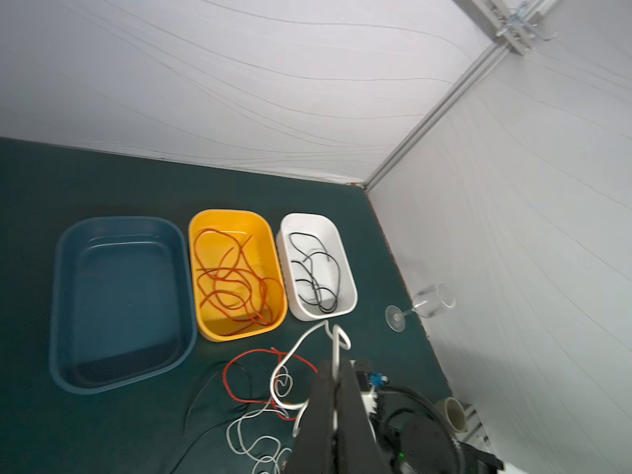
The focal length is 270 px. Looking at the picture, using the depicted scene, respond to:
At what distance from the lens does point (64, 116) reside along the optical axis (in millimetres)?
505

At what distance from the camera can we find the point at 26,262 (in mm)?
434

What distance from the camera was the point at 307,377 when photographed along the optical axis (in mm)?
557

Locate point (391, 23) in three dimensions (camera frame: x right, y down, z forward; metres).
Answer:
(0.154, -0.405, 0.514)

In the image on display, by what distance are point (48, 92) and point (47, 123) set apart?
0.222 ft

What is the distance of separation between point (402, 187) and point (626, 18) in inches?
22.73

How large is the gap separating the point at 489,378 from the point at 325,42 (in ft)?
2.798

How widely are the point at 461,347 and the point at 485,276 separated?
0.208 metres

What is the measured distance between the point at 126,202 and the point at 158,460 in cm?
42.0

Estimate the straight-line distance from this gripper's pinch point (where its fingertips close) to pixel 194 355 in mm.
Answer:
464

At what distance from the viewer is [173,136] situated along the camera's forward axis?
1.987 ft

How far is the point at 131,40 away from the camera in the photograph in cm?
43.2

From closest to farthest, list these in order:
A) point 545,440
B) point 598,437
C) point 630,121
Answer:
point 630,121 < point 598,437 < point 545,440

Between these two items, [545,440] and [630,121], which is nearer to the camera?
[630,121]

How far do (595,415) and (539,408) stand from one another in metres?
0.099

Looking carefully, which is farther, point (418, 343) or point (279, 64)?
point (418, 343)

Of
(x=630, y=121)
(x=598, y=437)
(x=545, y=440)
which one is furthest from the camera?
(x=545, y=440)

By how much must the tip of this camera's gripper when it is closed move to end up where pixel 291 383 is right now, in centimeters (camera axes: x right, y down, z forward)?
(-5.1, 21.9, 43.8)

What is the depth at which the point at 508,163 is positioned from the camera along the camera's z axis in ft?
2.088

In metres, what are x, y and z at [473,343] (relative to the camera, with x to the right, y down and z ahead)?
(0.438, 0.274, 0.718)

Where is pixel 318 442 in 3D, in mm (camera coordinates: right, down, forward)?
(1, 44, 63)

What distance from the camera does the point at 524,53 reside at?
0.596m

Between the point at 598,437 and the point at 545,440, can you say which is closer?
the point at 598,437

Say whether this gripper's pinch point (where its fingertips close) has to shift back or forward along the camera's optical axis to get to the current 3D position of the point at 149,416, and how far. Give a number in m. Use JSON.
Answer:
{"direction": "forward", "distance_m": 0.323}

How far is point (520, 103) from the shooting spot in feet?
2.002

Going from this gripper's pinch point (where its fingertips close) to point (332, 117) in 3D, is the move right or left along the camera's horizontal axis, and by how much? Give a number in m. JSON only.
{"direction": "right", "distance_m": 0.040}

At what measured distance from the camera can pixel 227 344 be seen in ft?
1.689
